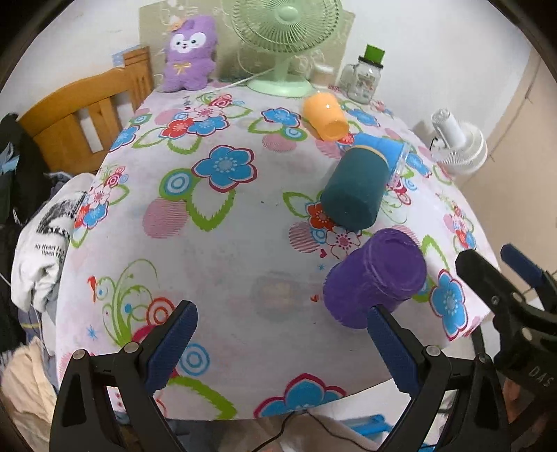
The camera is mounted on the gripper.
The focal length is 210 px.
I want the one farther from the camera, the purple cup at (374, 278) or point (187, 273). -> point (187, 273)
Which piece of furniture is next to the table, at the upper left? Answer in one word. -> Chair
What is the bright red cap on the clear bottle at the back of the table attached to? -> The bottle's cap is green, not red.
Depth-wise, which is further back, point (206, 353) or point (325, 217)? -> point (325, 217)
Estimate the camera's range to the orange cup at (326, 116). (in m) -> 0.293 meters
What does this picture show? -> A robot gripper reaches over a table with a flowery cloth, where several colored cups, a fan, a glass bottle and a purple stuffed toy are placed.
